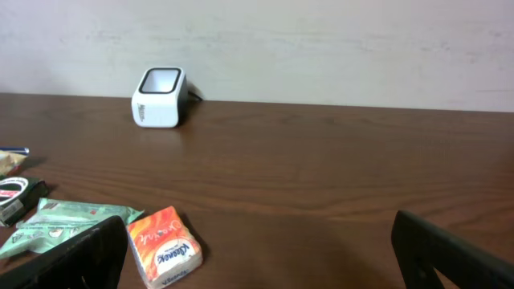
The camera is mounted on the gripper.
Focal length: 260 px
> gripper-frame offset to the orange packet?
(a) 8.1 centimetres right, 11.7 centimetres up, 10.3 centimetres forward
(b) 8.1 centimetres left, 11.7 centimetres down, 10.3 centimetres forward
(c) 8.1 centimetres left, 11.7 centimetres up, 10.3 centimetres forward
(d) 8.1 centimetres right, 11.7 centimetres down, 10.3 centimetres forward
(b)
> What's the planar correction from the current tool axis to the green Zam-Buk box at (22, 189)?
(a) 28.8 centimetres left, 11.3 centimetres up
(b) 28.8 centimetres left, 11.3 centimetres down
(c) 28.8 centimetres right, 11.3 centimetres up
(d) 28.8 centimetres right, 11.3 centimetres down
(b)
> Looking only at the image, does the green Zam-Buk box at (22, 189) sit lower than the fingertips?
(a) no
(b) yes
(a)
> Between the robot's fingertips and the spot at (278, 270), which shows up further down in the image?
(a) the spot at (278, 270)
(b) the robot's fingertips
(a)
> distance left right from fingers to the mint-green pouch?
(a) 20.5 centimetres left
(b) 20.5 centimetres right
(a)
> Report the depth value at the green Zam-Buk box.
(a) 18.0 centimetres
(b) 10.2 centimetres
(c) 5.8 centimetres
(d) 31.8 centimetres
(d)
